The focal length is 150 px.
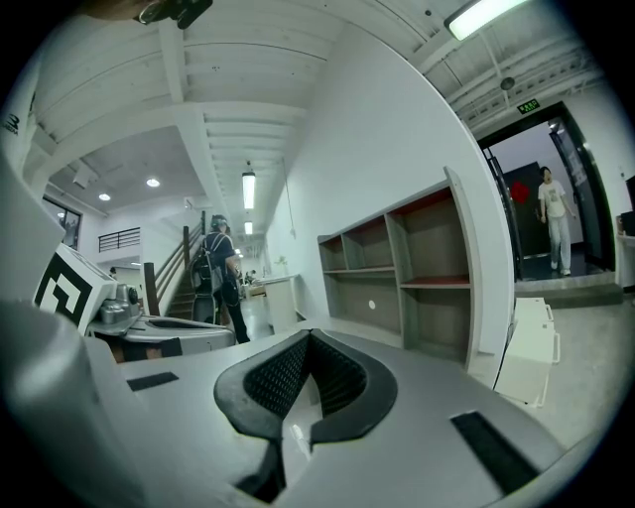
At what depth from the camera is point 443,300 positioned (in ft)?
1.44

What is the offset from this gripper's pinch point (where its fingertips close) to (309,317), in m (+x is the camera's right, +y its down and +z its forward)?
(-0.093, 0.670, 1.590)

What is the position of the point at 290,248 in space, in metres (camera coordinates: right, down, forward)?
(-0.383, -0.103, 2.074)

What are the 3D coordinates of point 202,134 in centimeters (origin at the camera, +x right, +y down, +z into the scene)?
(-124.2, -131.8, 111.6)

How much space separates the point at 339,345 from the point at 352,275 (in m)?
0.85

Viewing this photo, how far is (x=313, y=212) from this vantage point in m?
1.32

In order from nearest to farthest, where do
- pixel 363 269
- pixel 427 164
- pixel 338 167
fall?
pixel 427 164
pixel 363 269
pixel 338 167

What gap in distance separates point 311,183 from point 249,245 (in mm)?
2891

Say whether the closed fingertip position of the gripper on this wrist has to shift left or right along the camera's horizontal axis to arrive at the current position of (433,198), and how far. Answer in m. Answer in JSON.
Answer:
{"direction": "right", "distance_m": 0.373}

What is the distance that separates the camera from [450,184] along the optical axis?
11.41 inches

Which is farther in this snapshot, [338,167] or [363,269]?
[338,167]

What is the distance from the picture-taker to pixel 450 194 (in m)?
0.35

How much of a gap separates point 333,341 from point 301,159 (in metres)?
1.69

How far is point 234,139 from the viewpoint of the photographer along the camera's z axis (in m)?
1.45

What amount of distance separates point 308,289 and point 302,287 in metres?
0.18

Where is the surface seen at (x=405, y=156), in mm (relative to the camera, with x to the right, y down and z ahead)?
(356, -405, 492)

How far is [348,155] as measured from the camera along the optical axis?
78.7cm

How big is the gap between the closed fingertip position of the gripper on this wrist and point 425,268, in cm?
56.7

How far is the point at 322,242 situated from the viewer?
101.0cm

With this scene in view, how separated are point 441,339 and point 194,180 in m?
4.75

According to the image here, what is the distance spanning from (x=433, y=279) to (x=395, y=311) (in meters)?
0.28

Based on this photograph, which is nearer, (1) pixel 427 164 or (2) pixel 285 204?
(1) pixel 427 164

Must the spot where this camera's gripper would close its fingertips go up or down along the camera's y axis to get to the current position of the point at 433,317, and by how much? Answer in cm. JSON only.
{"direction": "down", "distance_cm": 18.7}

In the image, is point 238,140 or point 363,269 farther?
point 238,140

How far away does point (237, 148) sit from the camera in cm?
159.9

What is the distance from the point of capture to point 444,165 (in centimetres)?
37.1

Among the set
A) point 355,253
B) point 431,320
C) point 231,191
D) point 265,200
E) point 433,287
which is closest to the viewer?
point 433,287
